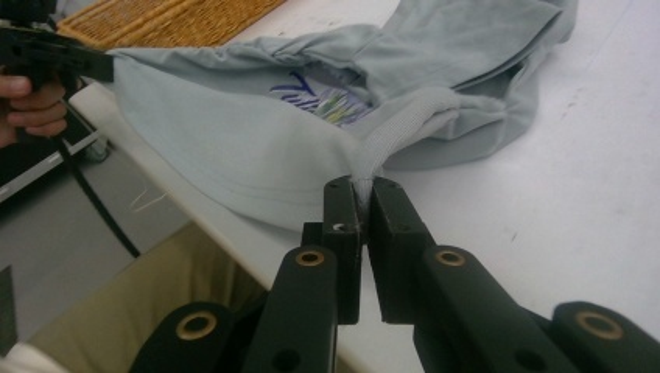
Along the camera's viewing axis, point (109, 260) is 120.1 cm out.
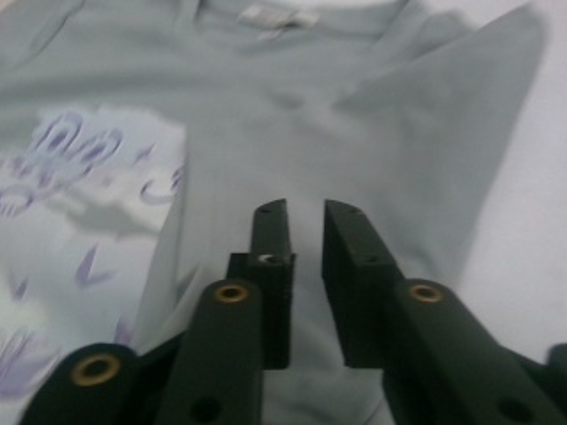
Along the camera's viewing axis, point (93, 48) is 26.8 cm out.
